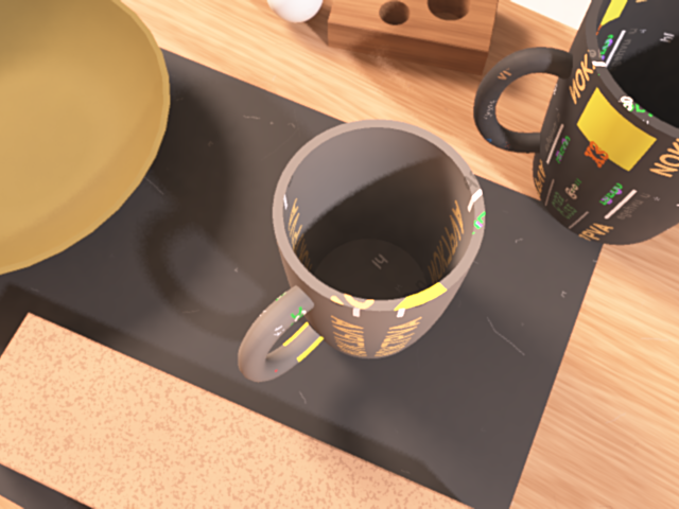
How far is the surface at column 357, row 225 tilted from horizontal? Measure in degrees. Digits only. 83
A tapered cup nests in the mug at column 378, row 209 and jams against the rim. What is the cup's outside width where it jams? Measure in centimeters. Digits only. 6
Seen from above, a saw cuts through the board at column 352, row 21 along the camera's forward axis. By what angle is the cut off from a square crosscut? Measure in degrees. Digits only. 13
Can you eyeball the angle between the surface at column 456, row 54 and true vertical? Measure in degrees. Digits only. 0
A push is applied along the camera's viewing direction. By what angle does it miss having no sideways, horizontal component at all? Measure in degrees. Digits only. 22
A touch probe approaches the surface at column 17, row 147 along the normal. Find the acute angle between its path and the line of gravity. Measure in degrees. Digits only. 0
